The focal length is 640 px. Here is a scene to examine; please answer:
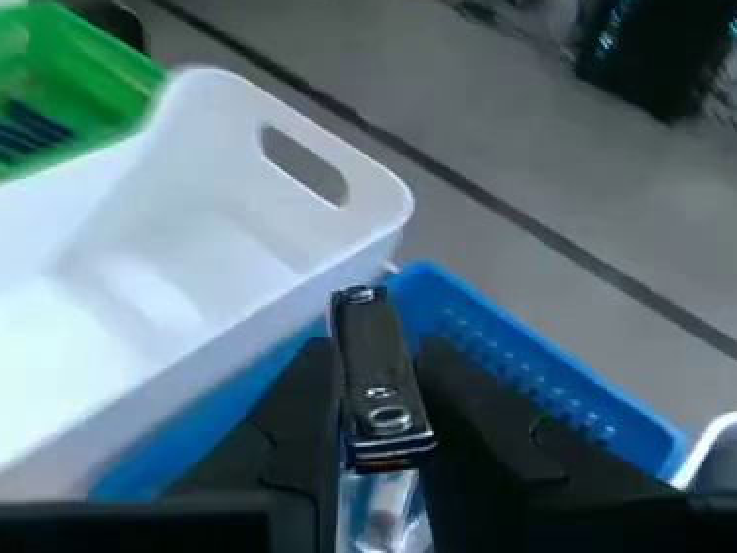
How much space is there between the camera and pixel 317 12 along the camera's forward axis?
8.926ft

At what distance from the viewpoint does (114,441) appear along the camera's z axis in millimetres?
170

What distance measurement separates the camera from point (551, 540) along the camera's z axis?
0.181 feet

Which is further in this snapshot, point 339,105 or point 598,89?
point 598,89

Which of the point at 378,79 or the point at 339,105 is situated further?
the point at 378,79

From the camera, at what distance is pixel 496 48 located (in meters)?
2.75

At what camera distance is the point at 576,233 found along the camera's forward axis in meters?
1.86

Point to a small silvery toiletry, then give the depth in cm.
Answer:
(366, 359), 9.3 cm

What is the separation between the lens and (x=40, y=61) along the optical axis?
377 mm

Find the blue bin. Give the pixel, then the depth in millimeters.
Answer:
[574, 396], 229 millimeters

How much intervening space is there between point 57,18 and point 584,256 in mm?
1622

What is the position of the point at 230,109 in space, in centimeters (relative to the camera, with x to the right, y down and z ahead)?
(-6.5, -7.9, 29.4)

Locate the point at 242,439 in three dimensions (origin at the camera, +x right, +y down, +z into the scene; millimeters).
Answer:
(-14, 18, 69)

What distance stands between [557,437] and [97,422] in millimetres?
127

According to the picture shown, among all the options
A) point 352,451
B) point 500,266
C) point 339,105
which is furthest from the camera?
point 339,105

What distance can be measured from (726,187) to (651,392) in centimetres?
106.3

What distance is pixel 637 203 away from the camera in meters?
2.03

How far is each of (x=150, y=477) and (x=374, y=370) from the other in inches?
4.33

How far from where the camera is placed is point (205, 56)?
2277mm
